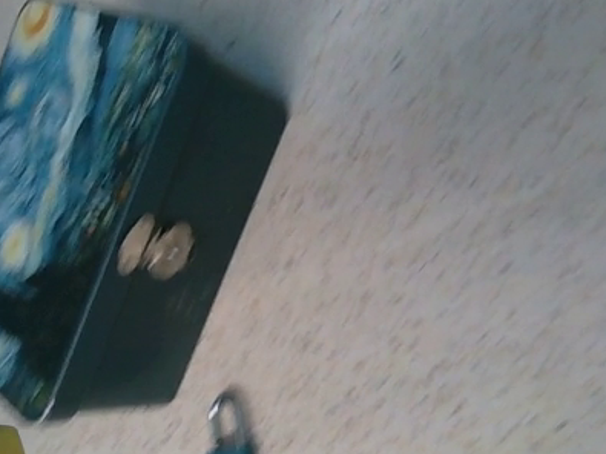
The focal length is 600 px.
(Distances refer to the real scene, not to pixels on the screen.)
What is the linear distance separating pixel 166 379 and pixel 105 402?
35mm

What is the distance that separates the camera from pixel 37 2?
296 millimetres

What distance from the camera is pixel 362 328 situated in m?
0.25

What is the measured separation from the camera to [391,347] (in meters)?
0.24

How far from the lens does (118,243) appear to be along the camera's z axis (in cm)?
23.7

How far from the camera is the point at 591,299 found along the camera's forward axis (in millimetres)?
208

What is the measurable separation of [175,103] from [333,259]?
0.09 m

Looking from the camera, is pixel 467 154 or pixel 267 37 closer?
pixel 467 154

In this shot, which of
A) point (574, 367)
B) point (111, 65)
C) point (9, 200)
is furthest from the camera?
point (9, 200)

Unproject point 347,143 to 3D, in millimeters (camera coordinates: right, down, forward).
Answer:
(20, -38, 274)

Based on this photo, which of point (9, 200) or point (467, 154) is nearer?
point (467, 154)

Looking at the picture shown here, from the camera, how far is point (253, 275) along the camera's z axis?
0.29m

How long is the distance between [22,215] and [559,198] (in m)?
0.23

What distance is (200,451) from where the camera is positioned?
28.8 cm

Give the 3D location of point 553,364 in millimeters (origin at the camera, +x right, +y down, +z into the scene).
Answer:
(89, 49, 211)

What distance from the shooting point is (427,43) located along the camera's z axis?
261 millimetres

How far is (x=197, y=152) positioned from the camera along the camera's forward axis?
25.3 cm

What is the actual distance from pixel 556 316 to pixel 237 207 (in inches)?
5.85

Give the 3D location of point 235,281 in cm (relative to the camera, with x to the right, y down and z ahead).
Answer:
(-3.3, 2.7, 29.5)

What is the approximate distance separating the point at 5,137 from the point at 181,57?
0.11 m

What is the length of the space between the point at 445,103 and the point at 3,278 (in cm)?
20.9

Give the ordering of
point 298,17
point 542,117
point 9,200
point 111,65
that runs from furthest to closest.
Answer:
1. point 298,17
2. point 9,200
3. point 111,65
4. point 542,117

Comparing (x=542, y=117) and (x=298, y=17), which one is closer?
(x=542, y=117)
